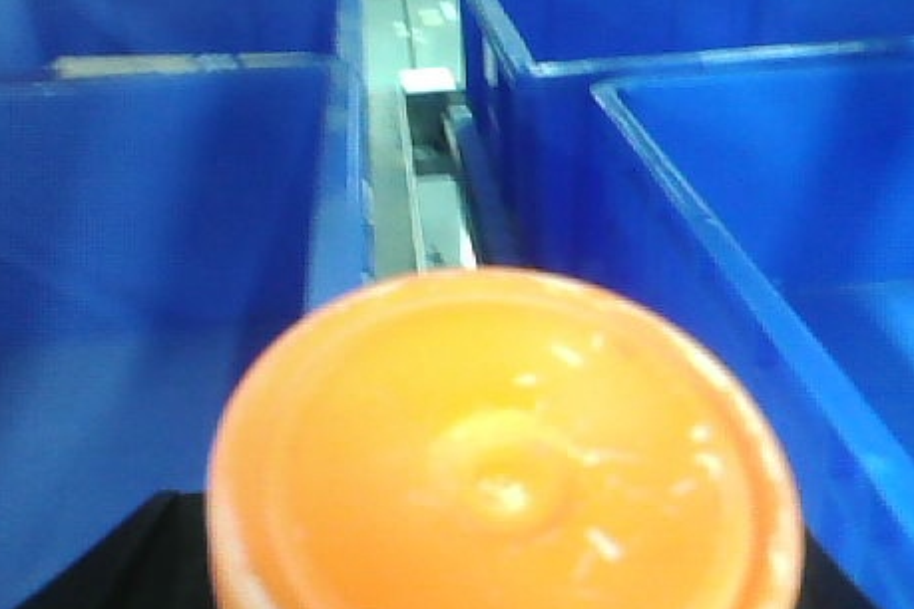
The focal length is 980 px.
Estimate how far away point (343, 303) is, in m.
0.097
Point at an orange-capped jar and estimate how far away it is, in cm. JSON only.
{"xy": [502, 492], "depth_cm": 8.1}
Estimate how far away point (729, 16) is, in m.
0.972
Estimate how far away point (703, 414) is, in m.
0.089
